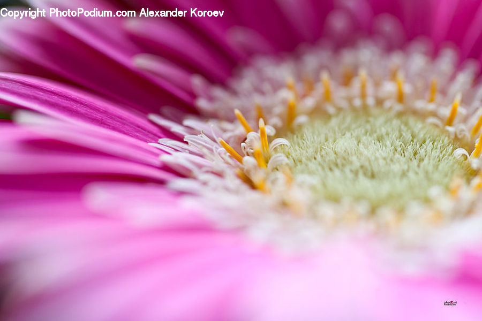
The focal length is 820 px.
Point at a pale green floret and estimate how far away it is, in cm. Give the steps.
Location: (375, 157)
Edges: (283, 151), (466, 163)
Span in pixels = √((466 - 283)² + (163 - 151)²) = 183 px
True span ≈ 1.5 cm
Depth = focal length × true span / span in pixels = 820 × 1.5 / 183 = 6.7 cm
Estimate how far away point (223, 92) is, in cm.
8.0
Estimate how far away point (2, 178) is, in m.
0.057
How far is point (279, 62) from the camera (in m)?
0.084
